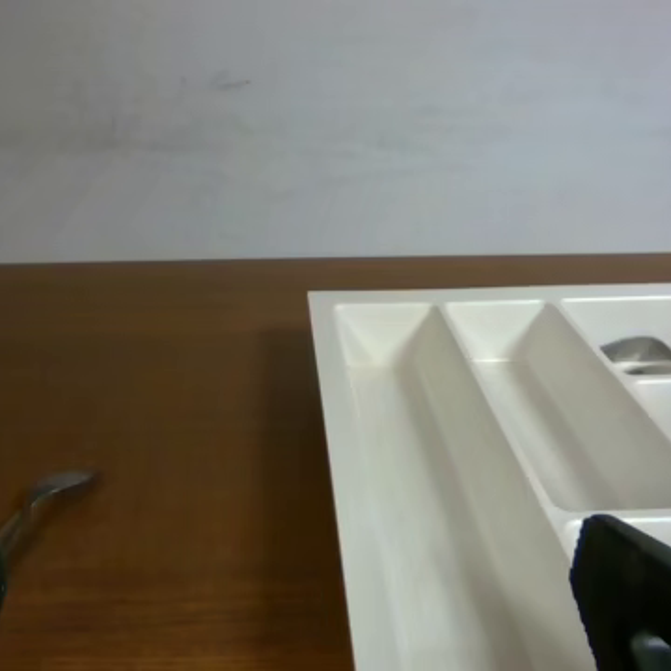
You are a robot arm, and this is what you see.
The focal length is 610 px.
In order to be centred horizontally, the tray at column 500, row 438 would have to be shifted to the left.
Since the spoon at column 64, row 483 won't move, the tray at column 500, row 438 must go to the left in the image to meet it.
